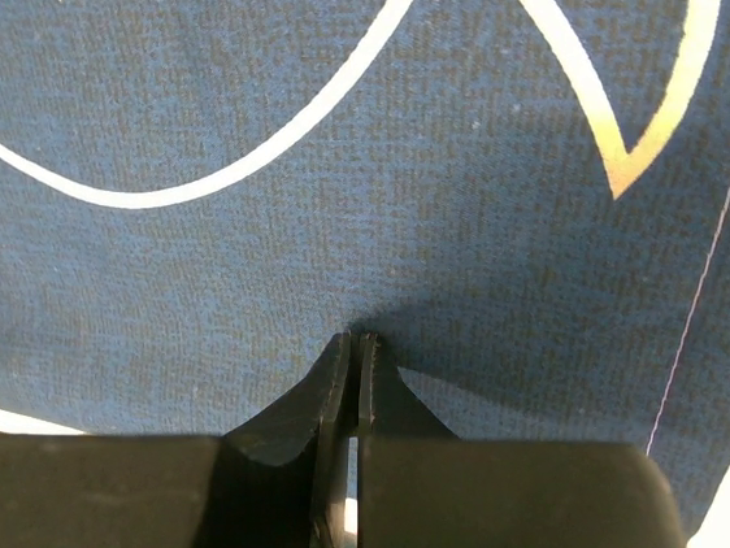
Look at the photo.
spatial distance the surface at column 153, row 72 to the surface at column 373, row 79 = 6.0 cm.
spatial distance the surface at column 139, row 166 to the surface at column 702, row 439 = 16.4 cm.
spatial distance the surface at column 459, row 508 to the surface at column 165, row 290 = 15.1 cm.
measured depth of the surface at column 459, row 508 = 3.0 cm.
